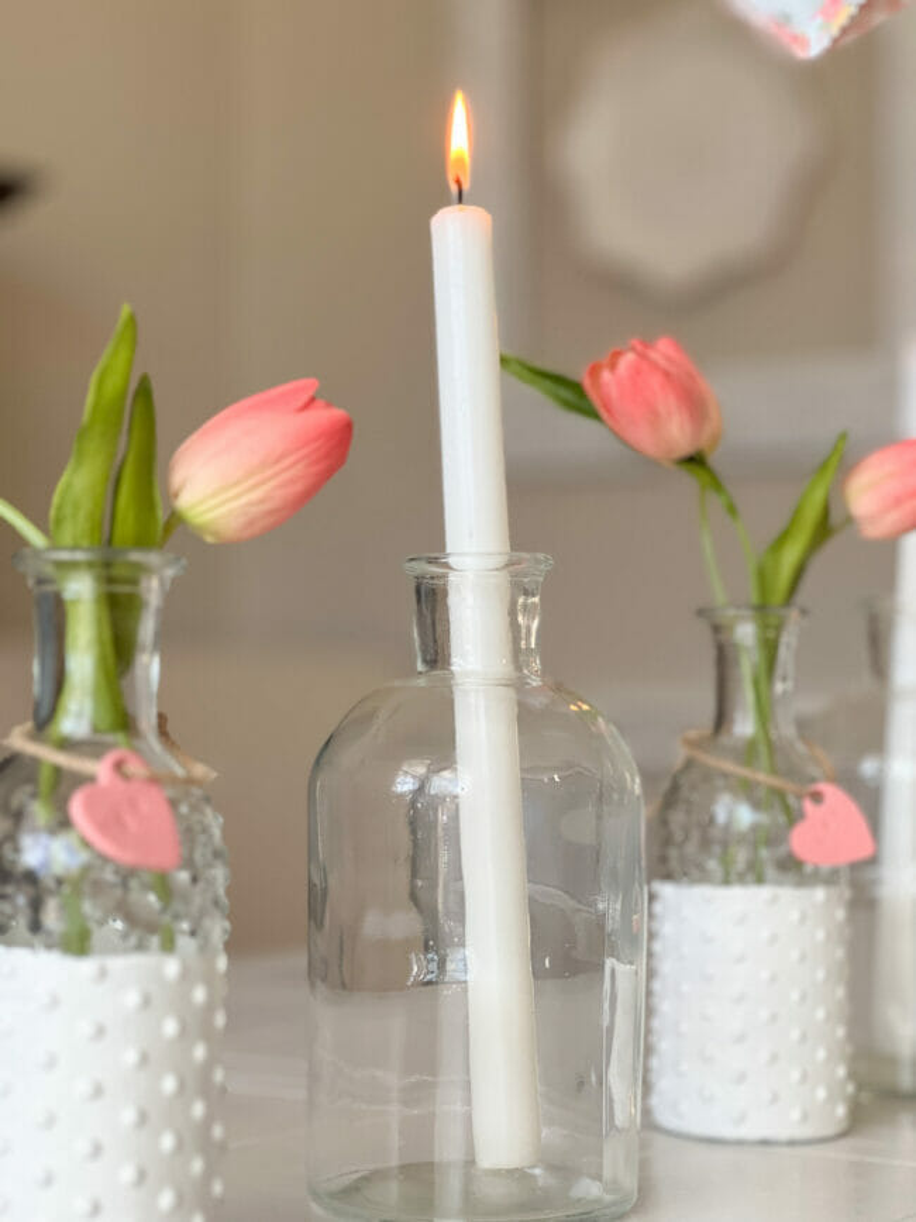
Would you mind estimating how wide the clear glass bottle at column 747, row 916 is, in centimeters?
5.5 cm
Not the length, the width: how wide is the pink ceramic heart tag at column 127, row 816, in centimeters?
2.4 cm
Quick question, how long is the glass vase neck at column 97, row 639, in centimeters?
4.0 cm
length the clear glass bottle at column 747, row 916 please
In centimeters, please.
15.2 cm
